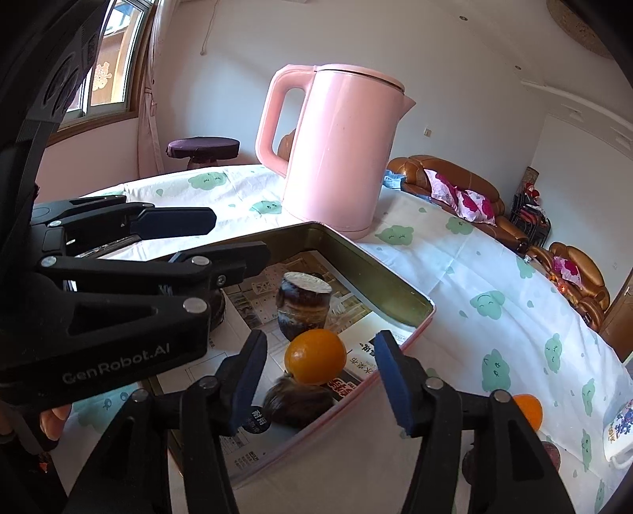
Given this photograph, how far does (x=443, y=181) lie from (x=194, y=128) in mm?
2494

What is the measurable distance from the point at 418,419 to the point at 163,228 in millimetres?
148

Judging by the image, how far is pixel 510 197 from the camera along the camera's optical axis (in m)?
3.055

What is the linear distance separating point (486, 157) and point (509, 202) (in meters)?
1.122

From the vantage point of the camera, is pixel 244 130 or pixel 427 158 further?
pixel 427 158

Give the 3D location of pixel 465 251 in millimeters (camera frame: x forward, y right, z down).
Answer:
(321, 222, -32)

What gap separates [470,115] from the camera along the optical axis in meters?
2.174

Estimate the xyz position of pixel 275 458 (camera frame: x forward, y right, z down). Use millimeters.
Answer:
(79, -18, 78)

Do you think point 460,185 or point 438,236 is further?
point 460,185

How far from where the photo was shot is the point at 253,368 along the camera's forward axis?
85 millimetres

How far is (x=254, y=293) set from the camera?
208 millimetres

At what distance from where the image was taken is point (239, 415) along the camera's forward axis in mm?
65

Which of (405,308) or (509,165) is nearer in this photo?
(405,308)

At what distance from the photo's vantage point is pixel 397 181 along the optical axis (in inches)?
49.03

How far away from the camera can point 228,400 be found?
0.064 m

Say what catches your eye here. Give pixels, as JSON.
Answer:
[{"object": "purple fruit", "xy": [550, 454]}]

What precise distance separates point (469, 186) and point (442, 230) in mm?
2868

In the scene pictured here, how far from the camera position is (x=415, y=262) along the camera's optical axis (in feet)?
1.033
